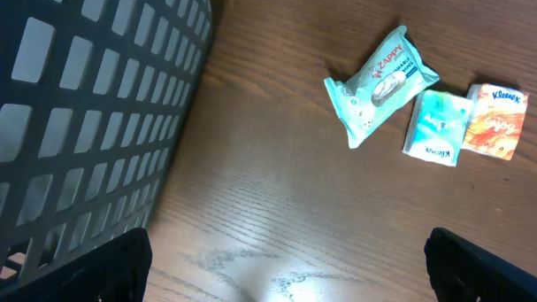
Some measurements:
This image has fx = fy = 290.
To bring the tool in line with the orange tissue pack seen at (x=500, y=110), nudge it right.
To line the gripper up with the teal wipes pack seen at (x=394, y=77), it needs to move eleven centimetres right.
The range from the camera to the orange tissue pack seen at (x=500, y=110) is thirty centimetres.
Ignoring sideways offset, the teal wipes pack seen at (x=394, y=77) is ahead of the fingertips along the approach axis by twenty-three centimetres.
